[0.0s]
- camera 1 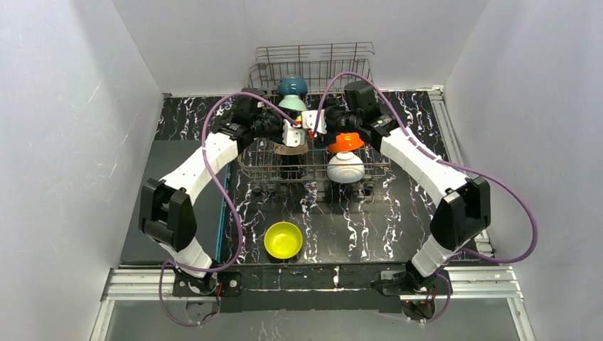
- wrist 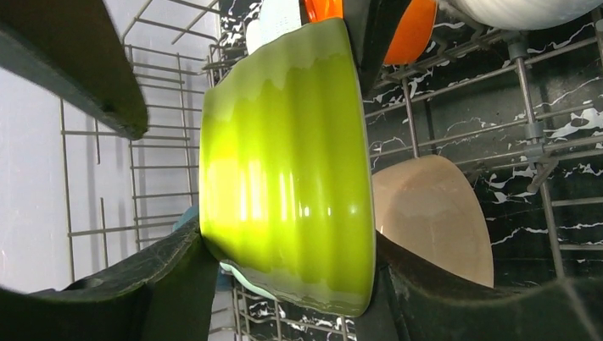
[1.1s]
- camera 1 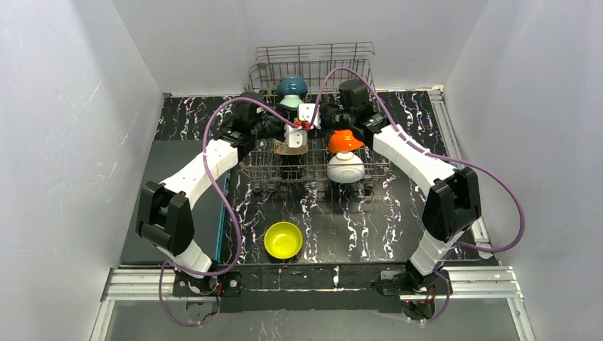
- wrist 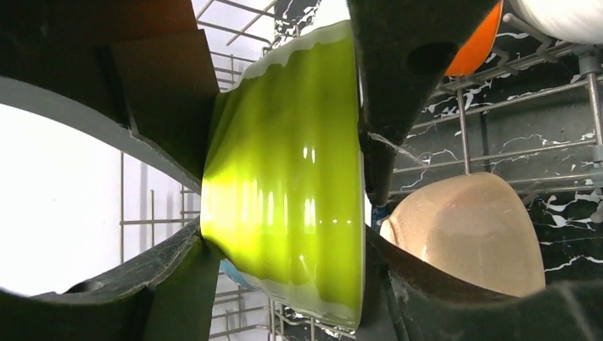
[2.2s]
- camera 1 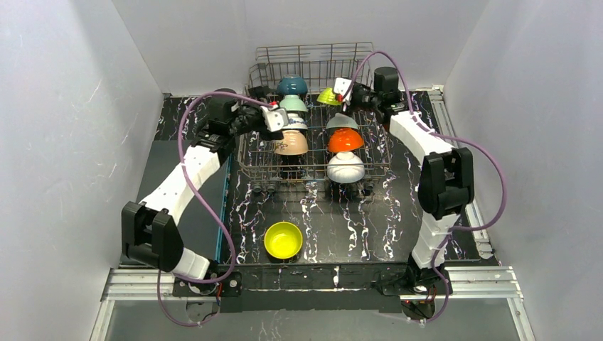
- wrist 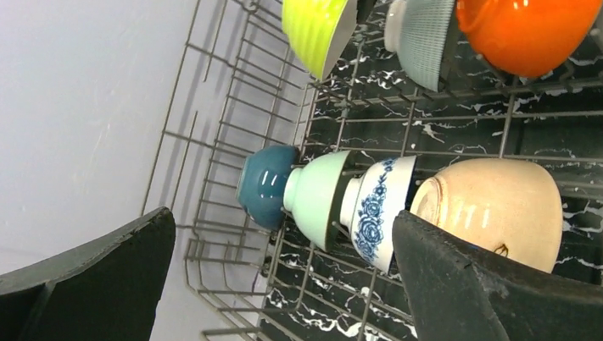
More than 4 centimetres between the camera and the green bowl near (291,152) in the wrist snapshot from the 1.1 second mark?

yes

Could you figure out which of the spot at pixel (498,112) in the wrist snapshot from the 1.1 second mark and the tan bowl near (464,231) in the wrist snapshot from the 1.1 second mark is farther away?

the spot at pixel (498,112) in the wrist snapshot from the 1.1 second mark

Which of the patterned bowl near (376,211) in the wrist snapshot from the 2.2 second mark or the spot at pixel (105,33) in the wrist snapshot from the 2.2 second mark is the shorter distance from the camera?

the patterned bowl near (376,211) in the wrist snapshot from the 2.2 second mark

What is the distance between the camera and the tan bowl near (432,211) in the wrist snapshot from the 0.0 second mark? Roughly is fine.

20 centimetres

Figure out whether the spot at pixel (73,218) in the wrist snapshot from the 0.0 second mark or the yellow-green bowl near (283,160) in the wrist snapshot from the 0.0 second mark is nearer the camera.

the yellow-green bowl near (283,160) in the wrist snapshot from the 0.0 second mark

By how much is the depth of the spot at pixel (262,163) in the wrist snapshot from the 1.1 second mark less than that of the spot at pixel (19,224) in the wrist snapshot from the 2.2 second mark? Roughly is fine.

29 centimetres

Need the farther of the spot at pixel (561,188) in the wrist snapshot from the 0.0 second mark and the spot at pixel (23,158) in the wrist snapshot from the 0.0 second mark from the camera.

the spot at pixel (23,158) in the wrist snapshot from the 0.0 second mark

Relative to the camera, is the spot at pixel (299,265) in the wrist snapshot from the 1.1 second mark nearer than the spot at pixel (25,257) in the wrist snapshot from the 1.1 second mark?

yes

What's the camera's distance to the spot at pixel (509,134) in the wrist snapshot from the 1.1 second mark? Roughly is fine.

31 centimetres

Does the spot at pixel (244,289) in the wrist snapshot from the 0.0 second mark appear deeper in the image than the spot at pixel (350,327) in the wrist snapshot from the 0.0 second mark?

yes

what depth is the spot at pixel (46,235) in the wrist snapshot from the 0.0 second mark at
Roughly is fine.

40 centimetres

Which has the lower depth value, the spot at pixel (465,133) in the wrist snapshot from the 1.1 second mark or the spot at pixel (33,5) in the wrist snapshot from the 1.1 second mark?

the spot at pixel (33,5) in the wrist snapshot from the 1.1 second mark

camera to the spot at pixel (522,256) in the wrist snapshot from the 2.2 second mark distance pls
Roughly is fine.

22 centimetres

